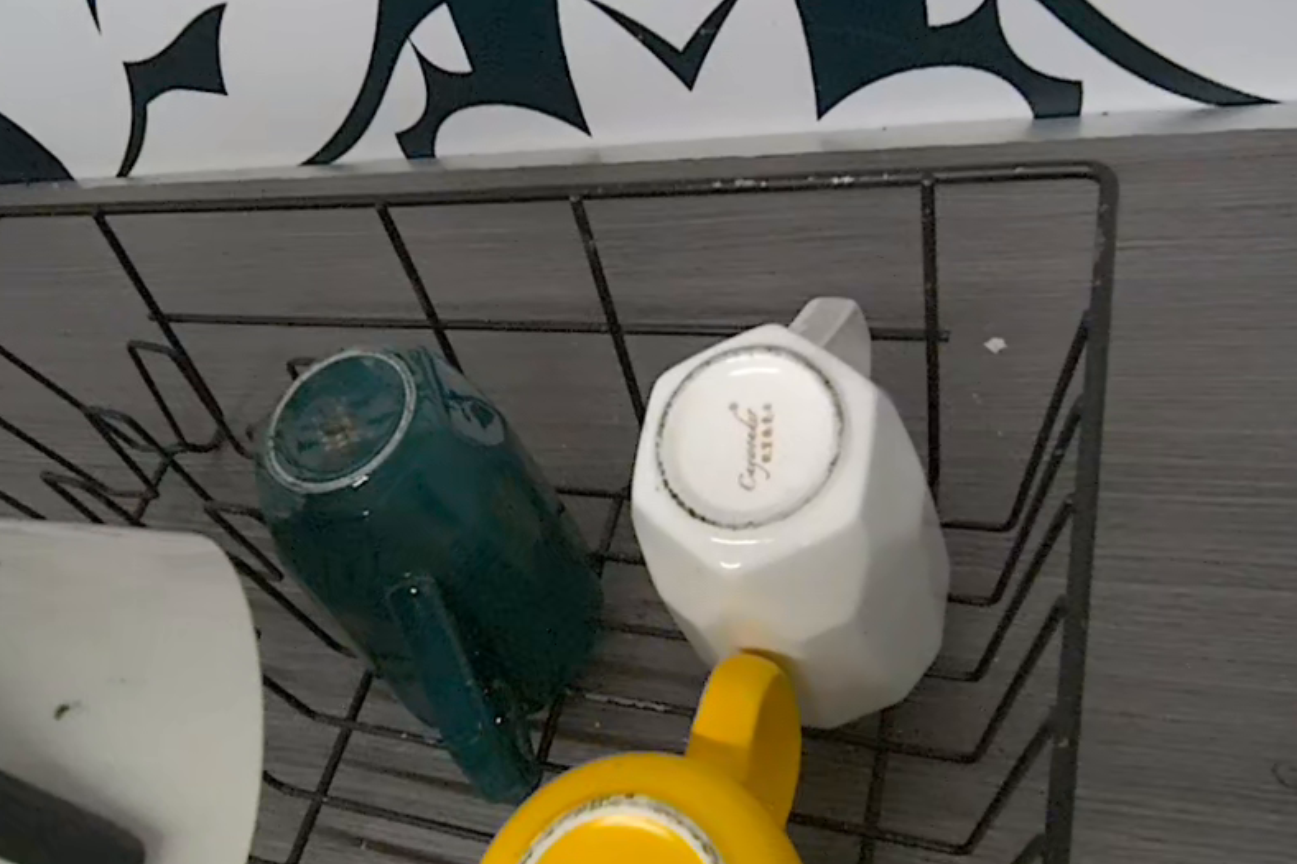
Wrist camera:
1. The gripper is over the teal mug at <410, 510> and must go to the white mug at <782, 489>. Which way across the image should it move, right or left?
right
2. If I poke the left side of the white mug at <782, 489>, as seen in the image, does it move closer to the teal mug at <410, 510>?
no
